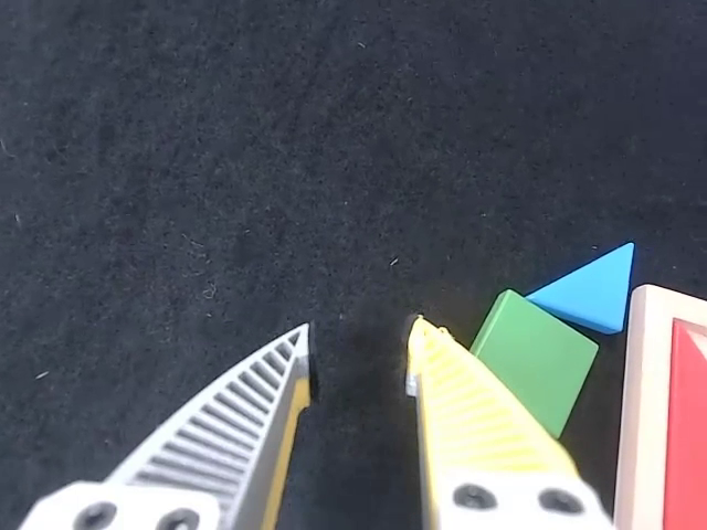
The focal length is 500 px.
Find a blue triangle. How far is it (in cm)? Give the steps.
Pixel: (592, 288)
Edges: (579, 269), (613, 333)
Size in pixels = sqrt((613 - 579)^2 + (333 - 269)^2) = 72 px
Physical size ≈ 2.4 cm
Depth = focal length * physical size / size in pixels = 500 * 2.4 / 72 = 16.7 cm
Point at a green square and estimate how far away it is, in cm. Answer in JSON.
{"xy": [535, 358], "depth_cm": 15.9}
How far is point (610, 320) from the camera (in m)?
0.171
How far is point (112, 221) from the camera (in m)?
0.167
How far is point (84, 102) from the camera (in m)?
0.179
